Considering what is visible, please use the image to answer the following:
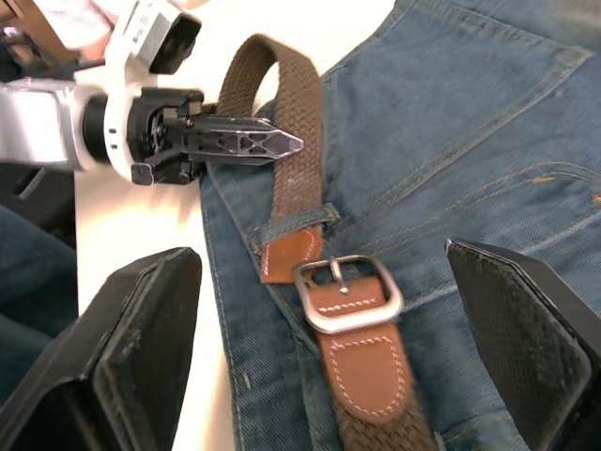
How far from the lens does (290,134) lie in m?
0.227

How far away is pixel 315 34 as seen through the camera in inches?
15.65

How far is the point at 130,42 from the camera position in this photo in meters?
0.213

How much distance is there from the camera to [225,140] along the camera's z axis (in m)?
0.232

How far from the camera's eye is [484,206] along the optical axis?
195mm

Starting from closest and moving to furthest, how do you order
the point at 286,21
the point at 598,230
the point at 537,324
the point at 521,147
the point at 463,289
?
the point at 537,324
the point at 463,289
the point at 598,230
the point at 521,147
the point at 286,21

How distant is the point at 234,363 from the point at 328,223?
0.294 feet

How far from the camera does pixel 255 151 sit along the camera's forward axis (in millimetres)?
233

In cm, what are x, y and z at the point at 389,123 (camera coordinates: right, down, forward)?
(6.4, -7.1, 26.1)

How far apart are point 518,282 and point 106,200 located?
338mm

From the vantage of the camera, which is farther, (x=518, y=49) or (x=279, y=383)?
(x=518, y=49)

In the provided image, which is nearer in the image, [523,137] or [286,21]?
[523,137]

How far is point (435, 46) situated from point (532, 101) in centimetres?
9.8

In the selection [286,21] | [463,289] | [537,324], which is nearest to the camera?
[537,324]

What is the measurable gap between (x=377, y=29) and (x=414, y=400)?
316 mm

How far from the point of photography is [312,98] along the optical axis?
0.789 feet

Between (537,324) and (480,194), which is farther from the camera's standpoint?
(480,194)

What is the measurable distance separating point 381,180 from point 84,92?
7.87 inches

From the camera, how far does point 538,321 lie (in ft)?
0.212

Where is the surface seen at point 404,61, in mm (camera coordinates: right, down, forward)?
(85, -132, 297)

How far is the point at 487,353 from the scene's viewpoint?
0.083m

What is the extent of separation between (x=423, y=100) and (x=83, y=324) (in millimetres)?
262

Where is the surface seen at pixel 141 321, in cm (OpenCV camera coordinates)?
(-2.7, 1.7, 6.3)
